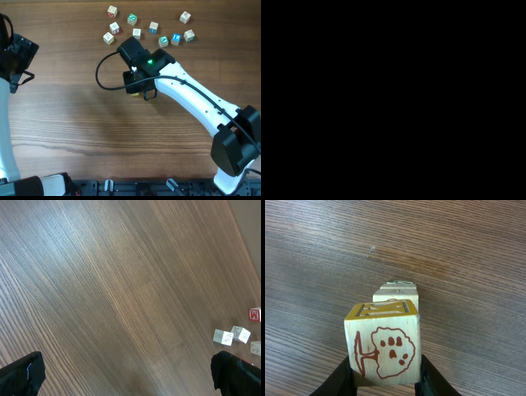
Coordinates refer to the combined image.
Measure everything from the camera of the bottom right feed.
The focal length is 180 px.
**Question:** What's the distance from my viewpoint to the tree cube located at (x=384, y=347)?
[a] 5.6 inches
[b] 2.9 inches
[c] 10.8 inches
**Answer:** b

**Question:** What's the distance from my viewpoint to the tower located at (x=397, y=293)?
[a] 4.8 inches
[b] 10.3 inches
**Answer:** a

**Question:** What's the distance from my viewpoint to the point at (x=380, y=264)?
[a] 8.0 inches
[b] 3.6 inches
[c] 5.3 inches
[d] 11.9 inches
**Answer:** a

